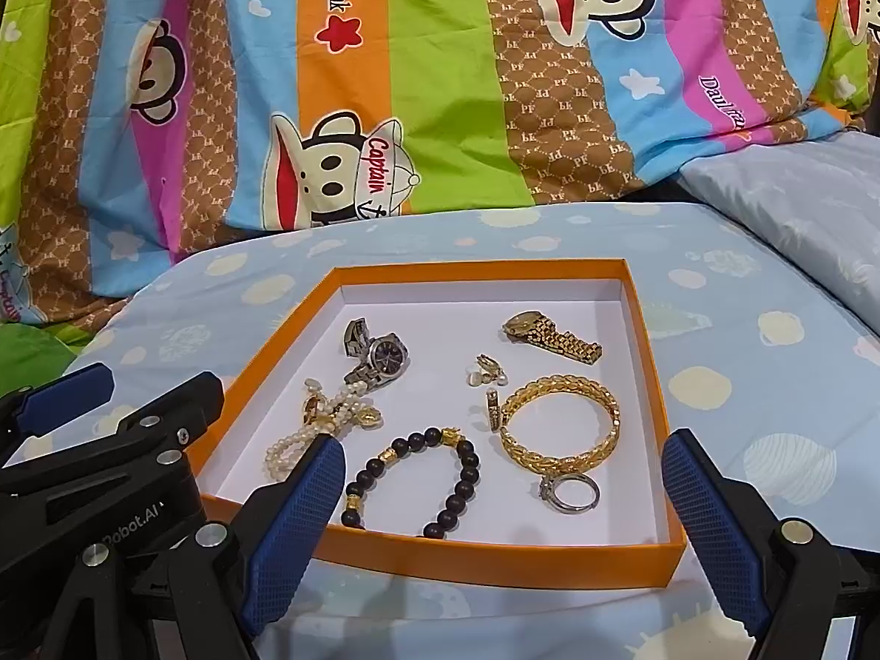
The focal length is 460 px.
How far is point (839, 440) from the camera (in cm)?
17.9
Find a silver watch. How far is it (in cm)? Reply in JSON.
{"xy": [384, 354], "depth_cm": 25.4}
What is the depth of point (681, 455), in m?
0.098
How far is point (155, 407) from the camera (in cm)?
11.1
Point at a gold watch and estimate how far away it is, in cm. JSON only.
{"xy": [532, 327], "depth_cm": 27.0}
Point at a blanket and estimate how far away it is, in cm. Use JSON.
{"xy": [261, 27], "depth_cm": 48.4}
